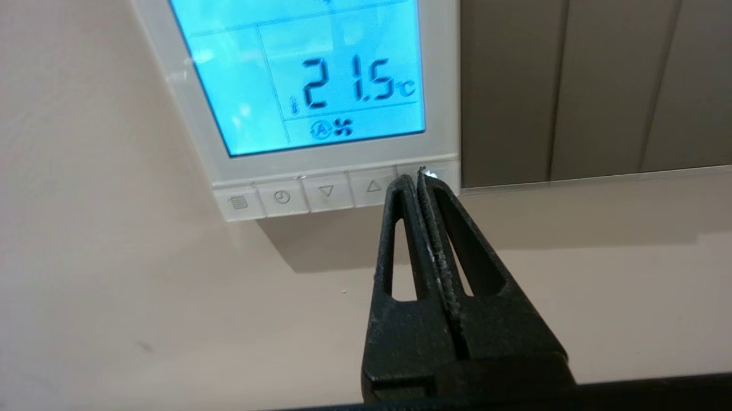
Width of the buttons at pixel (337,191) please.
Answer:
approximately 1.6 centimetres
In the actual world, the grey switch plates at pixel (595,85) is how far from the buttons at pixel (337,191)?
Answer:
approximately 8.9 centimetres
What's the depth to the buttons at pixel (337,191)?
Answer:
approximately 13.1 centimetres
